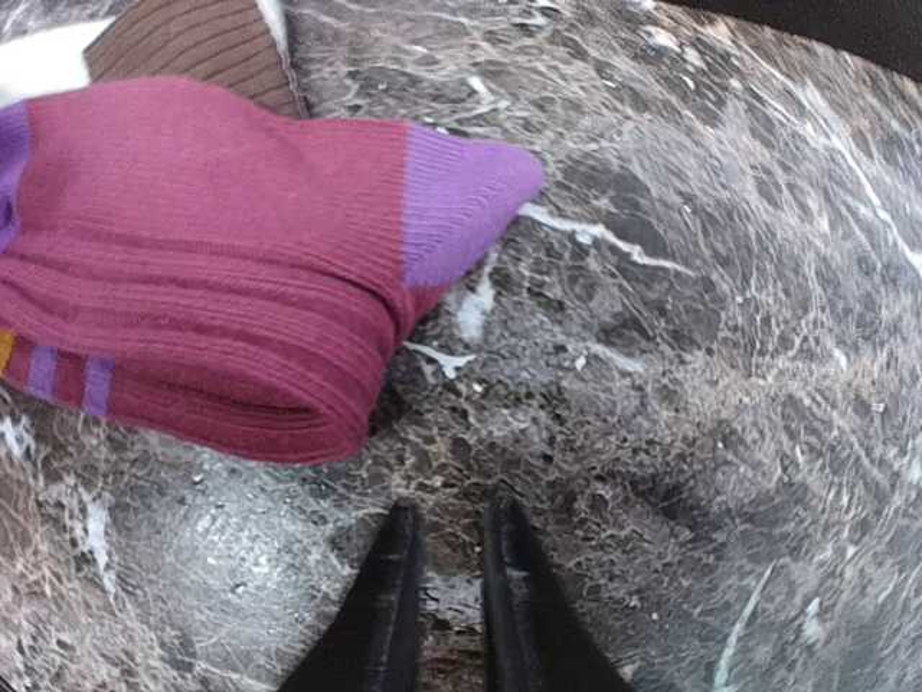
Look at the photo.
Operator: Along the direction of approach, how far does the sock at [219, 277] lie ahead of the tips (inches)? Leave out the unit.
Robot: 1.2
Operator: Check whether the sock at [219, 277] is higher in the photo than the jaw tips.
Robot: yes
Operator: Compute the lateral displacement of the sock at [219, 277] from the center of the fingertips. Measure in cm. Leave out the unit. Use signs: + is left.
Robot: 4.6
